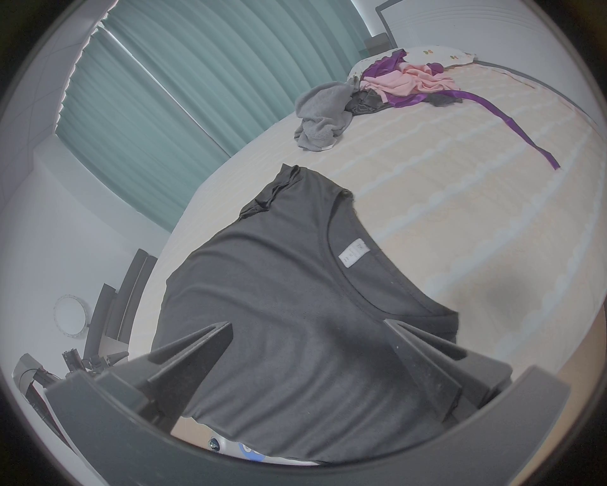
The distance between the camera and pixel [226, 127] comes out to one hundred twenty-three centimetres.
Depth comparison of pixel [253, 271] and pixel [277, 139]: the farther is pixel [277, 139].
In this image, the depth of pixel [186, 281] is roughly thirty-six centimetres.
The distance separating pixel [258, 297] and pixel [226, 127] is roughly one hundred sixty-six centimetres.
A string stretched from pixel [345, 214] to pixel [253, 271] would measure sixteen centimetres.
Measured from the camera, pixel [404, 340] is seven centimetres away.
The depth of pixel [345, 214] is twenty-one centimetres.
The range from the camera to pixel [258, 297] is twenty-one centimetres.
